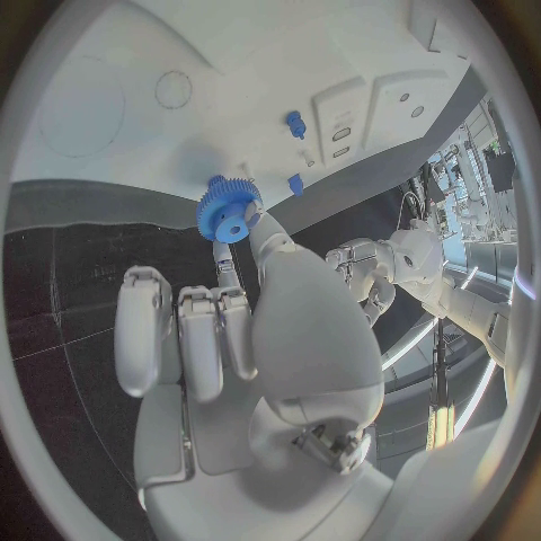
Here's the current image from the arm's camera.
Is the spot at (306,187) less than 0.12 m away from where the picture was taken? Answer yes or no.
No
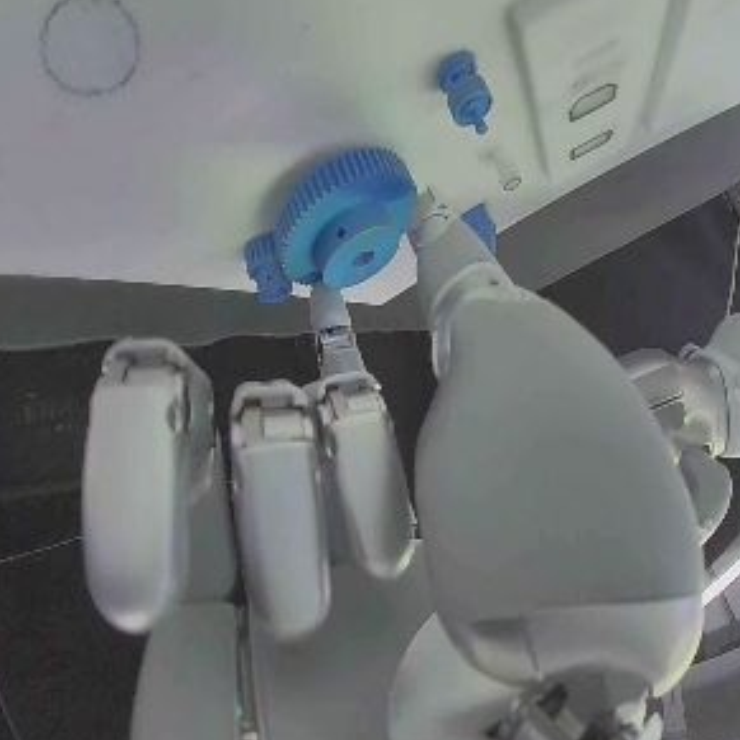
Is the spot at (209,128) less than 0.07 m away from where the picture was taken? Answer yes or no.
No
